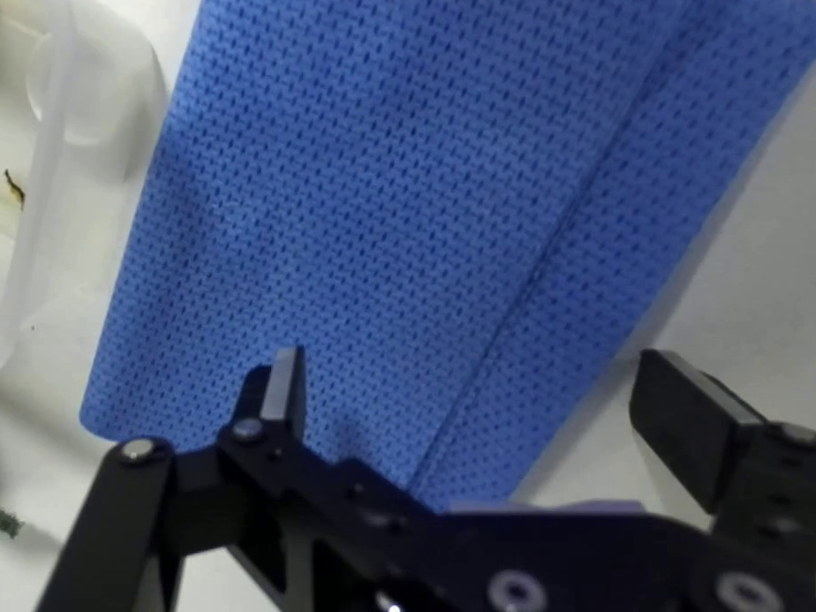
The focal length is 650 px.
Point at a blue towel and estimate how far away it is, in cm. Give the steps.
Location: (456, 145)
Opposite edges: (157, 147), (678, 258)
Apparent size = sqrt((678 - 157)**2 + (258 - 147)**2) = 533 px
True size ~ 14.1 cm
Depth = focal length * true size / apparent size = 650 * 14.1 / 533 = 17.2 cm
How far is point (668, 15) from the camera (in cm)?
13.5
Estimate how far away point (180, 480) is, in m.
0.111
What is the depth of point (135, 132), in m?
0.203
